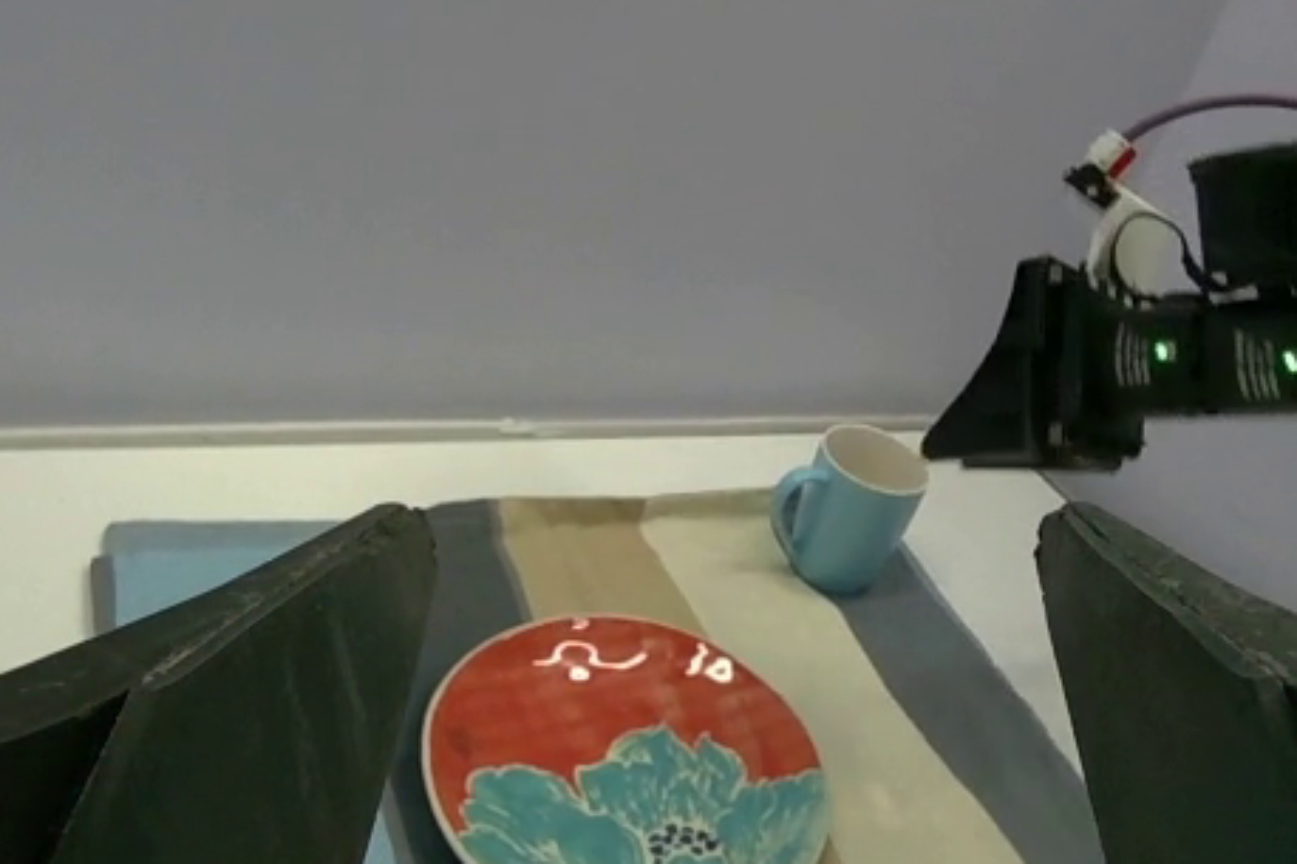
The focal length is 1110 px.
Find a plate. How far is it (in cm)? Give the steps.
Location: (621, 777)
Opposite edges: (426, 781), (825, 781)
Apparent size = 825 − 426 = 399 px
Physical size ≈ 21.2 cm
Distance = focal length × physical size ÷ apparent size = 1110 × 21.2 ÷ 399 = 59.0 cm
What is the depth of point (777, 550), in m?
0.808
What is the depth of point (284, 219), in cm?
69.5
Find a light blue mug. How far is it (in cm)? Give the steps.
Location: (842, 508)
Opposite edges: (798, 572), (892, 438)
Apparent size = √((892 − 798)² + (572 − 438)²) = 164 px
Physical size ≈ 11.8 cm
Distance = focal length × physical size ÷ apparent size = 1110 × 11.8 ÷ 164 = 79.9 cm
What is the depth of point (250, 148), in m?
0.660
